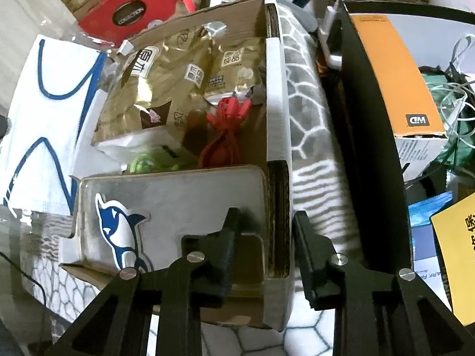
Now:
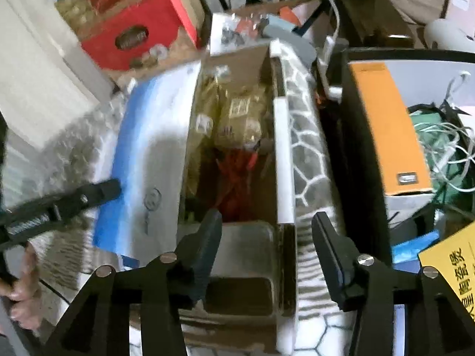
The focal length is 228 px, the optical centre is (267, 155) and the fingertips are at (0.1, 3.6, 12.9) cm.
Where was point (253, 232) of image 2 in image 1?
[241, 179]
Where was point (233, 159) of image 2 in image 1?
[224, 108]
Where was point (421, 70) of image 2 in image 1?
[426, 28]
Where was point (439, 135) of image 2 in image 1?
[447, 94]
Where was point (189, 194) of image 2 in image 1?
[175, 143]
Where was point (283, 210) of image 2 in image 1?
[274, 146]
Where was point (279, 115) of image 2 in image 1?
[272, 53]
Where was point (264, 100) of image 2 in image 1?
[258, 49]
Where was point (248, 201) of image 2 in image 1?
[239, 150]
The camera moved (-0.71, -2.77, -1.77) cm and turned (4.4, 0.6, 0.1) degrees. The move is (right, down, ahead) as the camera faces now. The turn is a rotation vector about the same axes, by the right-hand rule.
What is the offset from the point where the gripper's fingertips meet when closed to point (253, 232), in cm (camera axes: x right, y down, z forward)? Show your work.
Match in image 1: (241, 179)
Lens distortion: too large to triangulate
Estimated depth ≈ 14.4 cm
Right of the camera ≈ -0.9 cm
Down from the camera ≈ 5.1 cm
Offset = (right, down, depth) − fingertips = (-0.9, 5.1, 14.4) − (0.1, 3.6, 12.9) = (-1.0, 1.5, 1.5) cm
Between the fingers? maybe
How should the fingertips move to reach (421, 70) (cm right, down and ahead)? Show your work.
Match in image 1: (426, 28)
Lens distortion: too large to triangulate
Estimated depth ≈ 20.1 cm
Right of the camera ≈ 17.6 cm
Down from the camera ≈ -9.6 cm
Offset = (right, down, depth) − fingertips = (17.6, -9.6, 20.1) − (0.1, 3.6, 12.9) = (17.5, -13.2, 7.2) cm
Between the fingers? no
